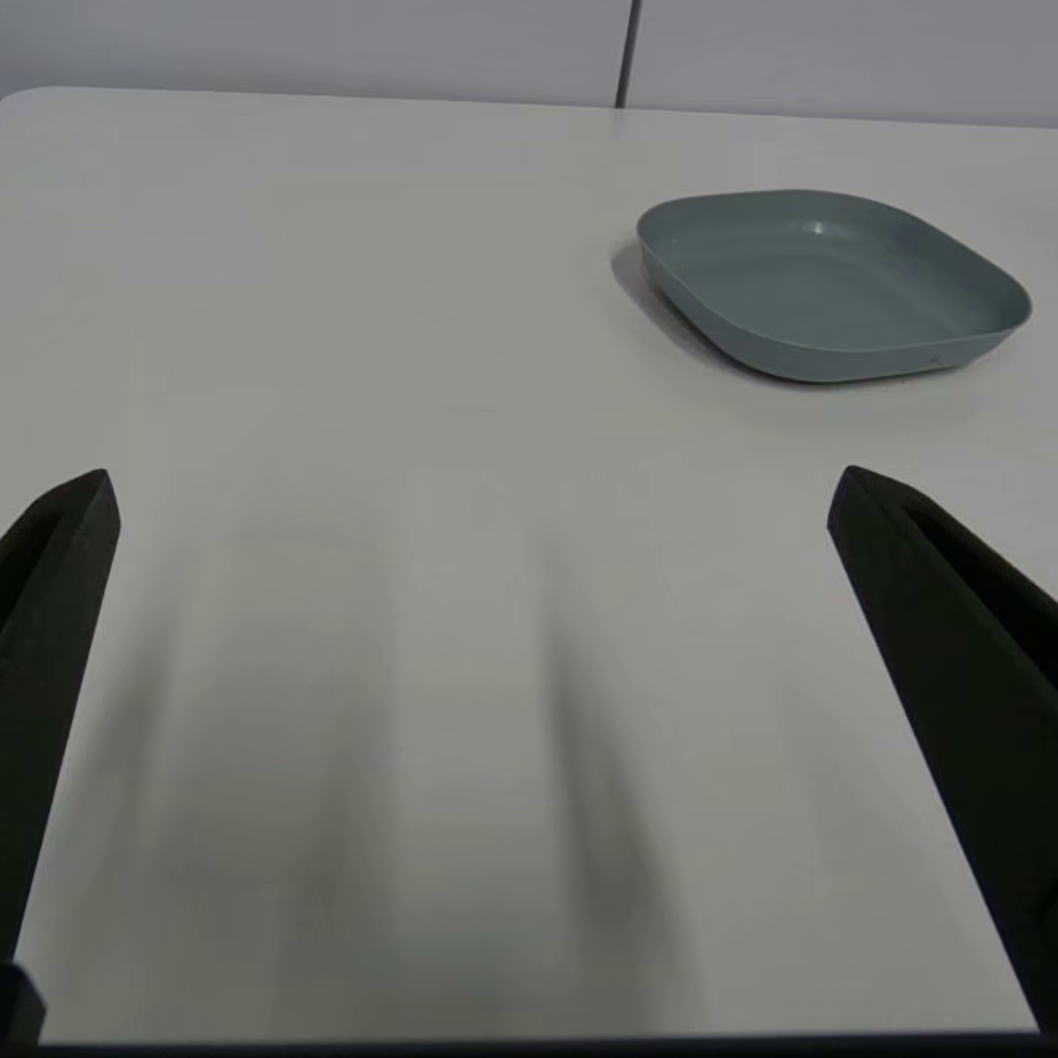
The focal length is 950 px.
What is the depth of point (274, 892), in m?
0.194
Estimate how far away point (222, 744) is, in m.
0.222
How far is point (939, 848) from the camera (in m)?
0.206
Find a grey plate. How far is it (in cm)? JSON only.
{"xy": [822, 284], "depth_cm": 40.4}
